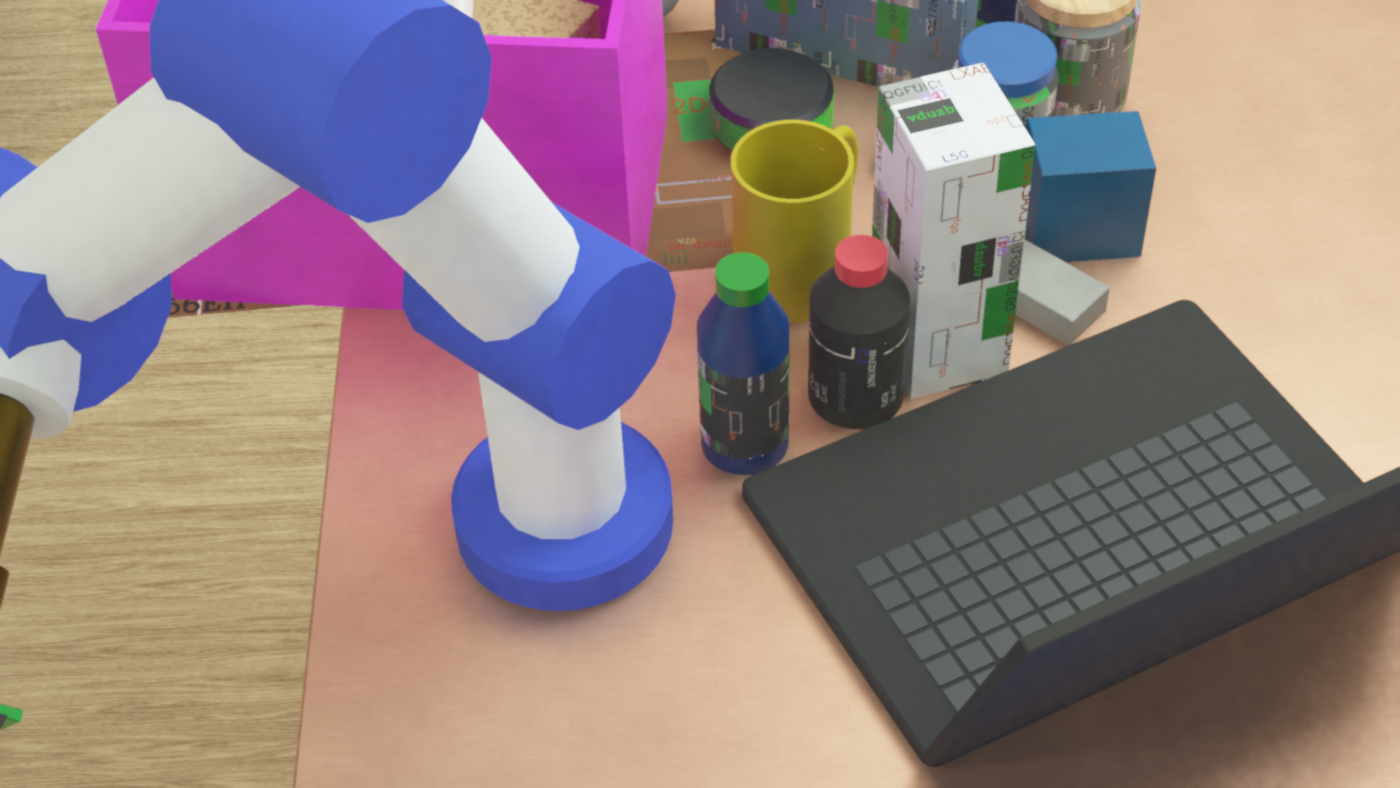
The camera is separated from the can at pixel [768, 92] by 4.8 feet.
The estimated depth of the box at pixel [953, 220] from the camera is 4.0 feet.
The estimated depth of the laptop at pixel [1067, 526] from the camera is 4.1 feet.
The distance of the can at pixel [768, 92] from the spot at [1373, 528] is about 1.8 feet.
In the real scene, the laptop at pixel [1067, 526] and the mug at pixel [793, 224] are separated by 0.8 feet, point to point.
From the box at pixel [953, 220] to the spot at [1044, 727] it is 0.9 feet.
